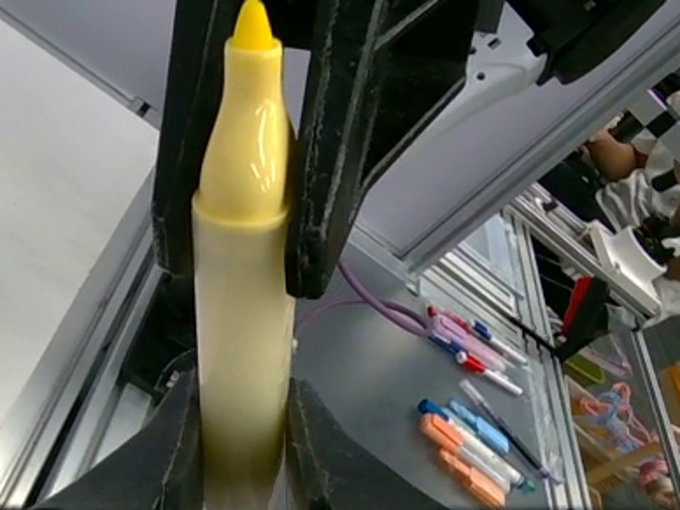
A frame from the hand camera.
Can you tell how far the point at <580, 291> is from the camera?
1022 mm.
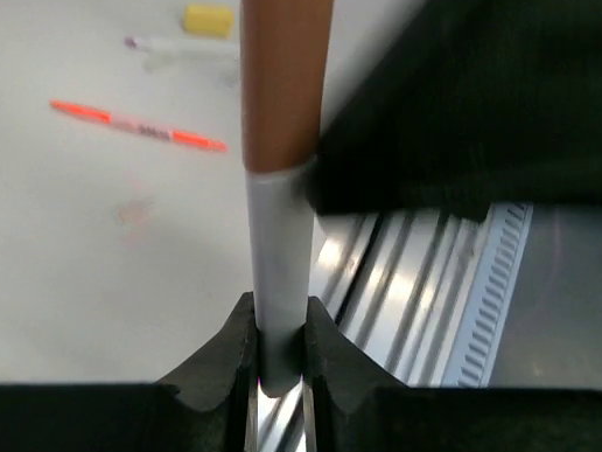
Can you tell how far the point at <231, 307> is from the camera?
333 mm.
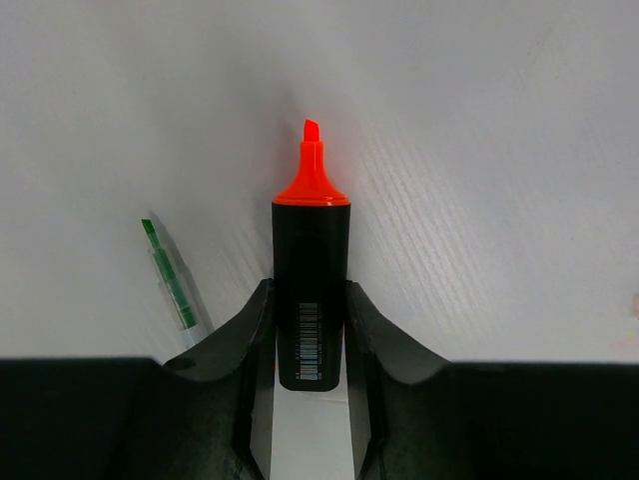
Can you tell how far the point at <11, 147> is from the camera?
148 mm.
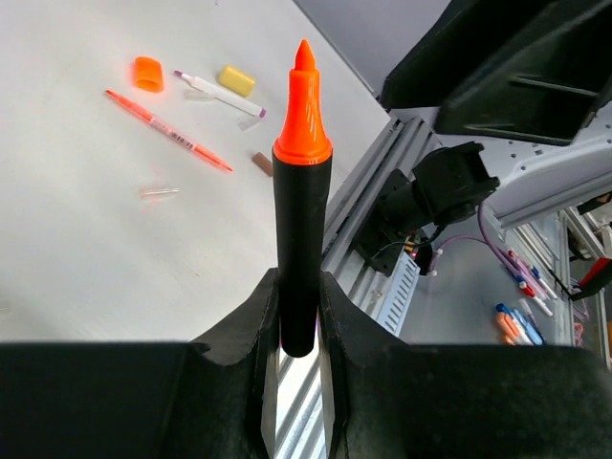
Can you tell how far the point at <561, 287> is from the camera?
879 mm.
